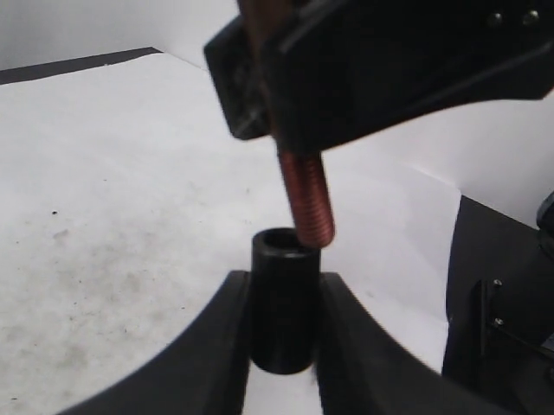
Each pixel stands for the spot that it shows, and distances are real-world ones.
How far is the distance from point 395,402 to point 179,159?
1.610 ft

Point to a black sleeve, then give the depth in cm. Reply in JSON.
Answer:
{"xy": [279, 259], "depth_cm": 10.2}

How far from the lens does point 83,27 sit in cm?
87.6

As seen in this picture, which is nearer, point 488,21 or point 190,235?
point 488,21

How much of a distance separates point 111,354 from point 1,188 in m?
0.21

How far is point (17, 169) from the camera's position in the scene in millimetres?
421

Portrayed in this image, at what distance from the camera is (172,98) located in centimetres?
67.3

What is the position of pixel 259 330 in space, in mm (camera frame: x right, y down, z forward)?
(-5, 36, 109)

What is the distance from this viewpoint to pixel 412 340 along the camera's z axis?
386 mm

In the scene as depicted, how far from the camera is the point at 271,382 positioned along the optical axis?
0.31 meters

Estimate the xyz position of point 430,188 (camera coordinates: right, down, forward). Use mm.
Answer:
(239, -2, 671)

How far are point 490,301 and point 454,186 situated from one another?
27.8cm

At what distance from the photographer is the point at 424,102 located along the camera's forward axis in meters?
0.09

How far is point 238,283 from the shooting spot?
10.6cm

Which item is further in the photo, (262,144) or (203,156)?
(262,144)

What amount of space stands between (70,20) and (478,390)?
0.94 m

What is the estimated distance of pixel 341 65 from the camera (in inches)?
2.86

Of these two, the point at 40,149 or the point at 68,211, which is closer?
the point at 68,211
